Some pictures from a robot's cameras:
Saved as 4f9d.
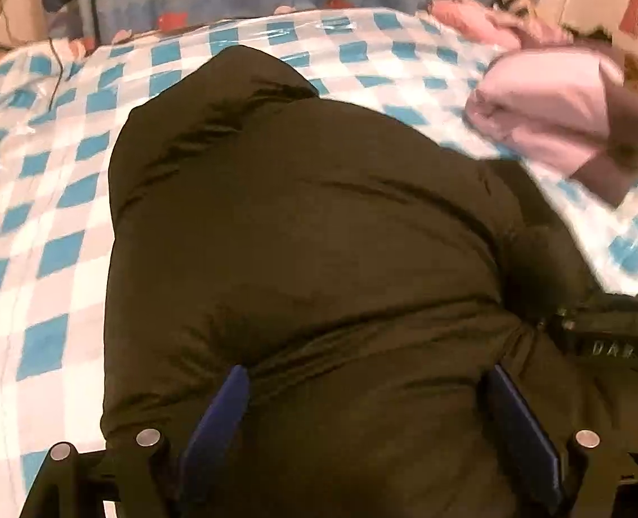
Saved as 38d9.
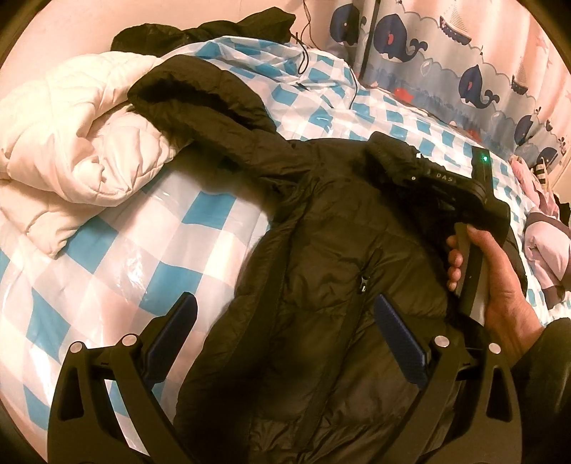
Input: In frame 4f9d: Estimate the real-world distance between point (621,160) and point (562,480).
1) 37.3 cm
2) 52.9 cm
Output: 2) 52.9 cm
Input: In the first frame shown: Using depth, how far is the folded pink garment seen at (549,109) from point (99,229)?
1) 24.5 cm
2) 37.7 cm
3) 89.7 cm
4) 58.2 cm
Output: 4) 58.2 cm
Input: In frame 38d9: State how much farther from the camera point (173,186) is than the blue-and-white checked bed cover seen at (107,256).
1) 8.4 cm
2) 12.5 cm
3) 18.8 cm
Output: 1) 8.4 cm
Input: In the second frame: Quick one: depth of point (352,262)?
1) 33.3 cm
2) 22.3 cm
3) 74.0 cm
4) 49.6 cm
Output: 2) 22.3 cm
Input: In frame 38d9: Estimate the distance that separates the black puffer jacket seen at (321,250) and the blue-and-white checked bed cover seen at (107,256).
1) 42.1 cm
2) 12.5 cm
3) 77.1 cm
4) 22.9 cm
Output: 4) 22.9 cm
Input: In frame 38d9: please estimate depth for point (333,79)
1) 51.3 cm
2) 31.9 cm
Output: 1) 51.3 cm
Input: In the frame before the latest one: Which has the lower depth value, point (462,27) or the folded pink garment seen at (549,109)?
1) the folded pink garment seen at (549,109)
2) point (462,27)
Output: 1) the folded pink garment seen at (549,109)
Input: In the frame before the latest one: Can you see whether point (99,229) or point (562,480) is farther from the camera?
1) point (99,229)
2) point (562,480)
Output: 1) point (99,229)
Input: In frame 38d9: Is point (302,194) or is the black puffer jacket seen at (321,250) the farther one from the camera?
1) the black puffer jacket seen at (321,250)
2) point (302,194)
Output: 2) point (302,194)
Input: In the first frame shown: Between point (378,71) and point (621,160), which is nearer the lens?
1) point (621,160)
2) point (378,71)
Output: 1) point (621,160)
